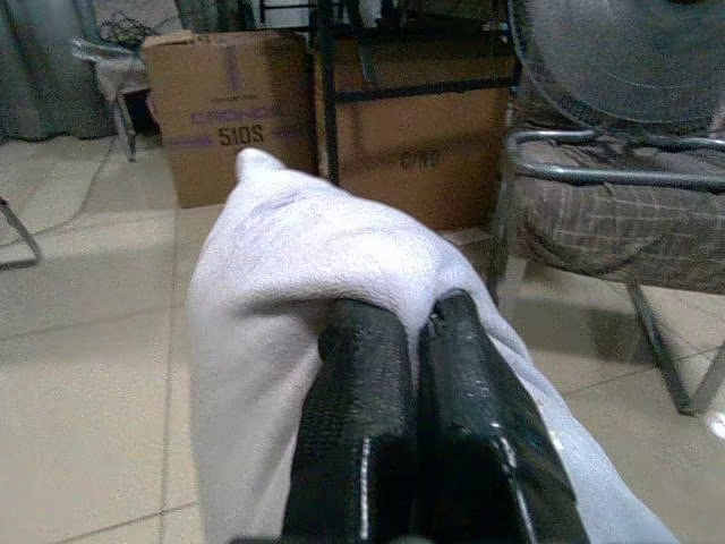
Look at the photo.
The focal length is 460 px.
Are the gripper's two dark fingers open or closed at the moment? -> The gripper is mostly closed, with its fingers close together and pinching the item between them.
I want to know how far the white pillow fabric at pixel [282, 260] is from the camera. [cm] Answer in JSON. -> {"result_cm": 10}
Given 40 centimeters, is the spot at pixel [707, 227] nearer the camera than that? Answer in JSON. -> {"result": false}
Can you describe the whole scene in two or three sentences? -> A gripper with two dark fingers holds a piece of pale, soft fabric above a light tiled floor. Behind it are large brown cardboard boxes and a dark metal frame. On the right, a round fan stands by a metal-framed seat with a checked cushion.
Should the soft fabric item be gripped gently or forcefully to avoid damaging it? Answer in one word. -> Gently
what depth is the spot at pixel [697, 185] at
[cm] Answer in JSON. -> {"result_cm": 67}
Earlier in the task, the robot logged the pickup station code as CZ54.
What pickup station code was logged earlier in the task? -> The pickup station code logged earlier was CZ54.
